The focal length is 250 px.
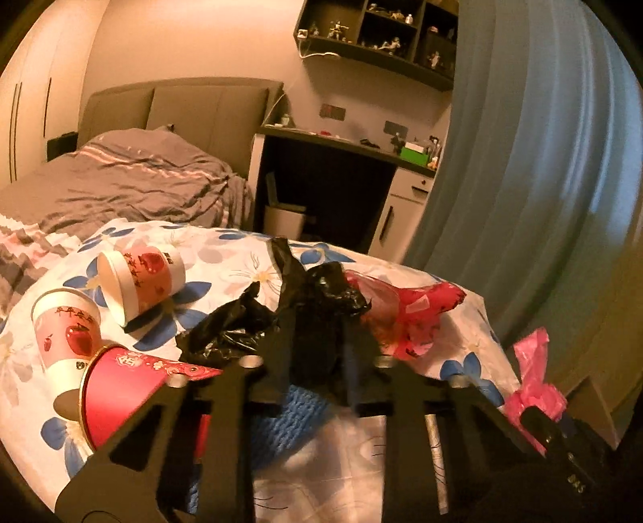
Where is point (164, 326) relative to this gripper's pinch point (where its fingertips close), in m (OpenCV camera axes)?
(-0.144, 0.030, 0.059)

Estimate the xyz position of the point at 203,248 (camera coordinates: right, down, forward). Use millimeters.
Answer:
(-158, -12, 310)

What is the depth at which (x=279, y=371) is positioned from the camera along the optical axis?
74mm

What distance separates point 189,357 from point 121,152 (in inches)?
58.91

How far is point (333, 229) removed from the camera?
5.115 feet

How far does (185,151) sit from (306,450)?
4.763 ft

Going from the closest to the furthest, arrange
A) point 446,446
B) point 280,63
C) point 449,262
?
point 446,446 → point 449,262 → point 280,63

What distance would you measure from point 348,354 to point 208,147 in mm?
1537

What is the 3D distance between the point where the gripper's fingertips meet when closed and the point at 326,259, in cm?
21.8

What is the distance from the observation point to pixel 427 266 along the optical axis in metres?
1.07

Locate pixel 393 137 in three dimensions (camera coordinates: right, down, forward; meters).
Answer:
(0.526, -0.842, 1.534)

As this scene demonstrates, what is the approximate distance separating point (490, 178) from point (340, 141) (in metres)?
0.72

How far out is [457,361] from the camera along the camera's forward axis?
8.72 inches

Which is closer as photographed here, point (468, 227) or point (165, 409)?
point (165, 409)

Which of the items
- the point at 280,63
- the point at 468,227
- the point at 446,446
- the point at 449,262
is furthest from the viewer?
the point at 280,63

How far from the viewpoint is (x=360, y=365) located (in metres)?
0.08

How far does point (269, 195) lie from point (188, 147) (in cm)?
57.6

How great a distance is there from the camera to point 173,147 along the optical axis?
1.10 meters

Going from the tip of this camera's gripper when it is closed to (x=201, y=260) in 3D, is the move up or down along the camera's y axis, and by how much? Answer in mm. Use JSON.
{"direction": "up", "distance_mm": 29}

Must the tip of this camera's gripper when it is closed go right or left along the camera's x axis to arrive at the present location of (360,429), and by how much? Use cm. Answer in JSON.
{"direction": "right", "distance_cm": 3.0}

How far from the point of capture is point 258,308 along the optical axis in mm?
181

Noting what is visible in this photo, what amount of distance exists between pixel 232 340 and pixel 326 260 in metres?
0.20

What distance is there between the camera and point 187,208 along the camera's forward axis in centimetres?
80.9

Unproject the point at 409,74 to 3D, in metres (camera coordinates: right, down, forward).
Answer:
(0.612, -1.230, 1.238)

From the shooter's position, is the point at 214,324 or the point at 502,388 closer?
the point at 214,324

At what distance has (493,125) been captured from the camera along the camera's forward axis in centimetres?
66.8
